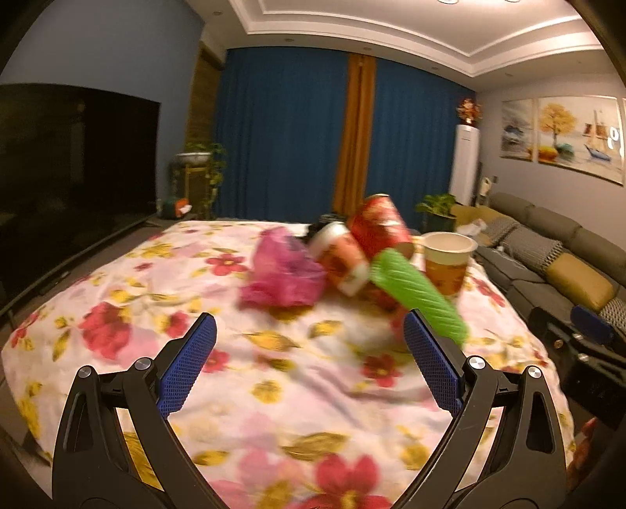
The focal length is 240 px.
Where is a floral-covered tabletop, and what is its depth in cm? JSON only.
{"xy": [274, 376], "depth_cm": 17.8}
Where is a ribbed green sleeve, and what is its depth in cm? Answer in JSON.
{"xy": [421, 294], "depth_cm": 18.9}
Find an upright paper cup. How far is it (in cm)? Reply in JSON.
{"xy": [448, 260], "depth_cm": 22.9}
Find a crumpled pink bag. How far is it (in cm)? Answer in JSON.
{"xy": [284, 270], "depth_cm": 25.0}
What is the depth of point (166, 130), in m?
1.541
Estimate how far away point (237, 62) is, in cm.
232.4
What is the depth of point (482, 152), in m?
2.485
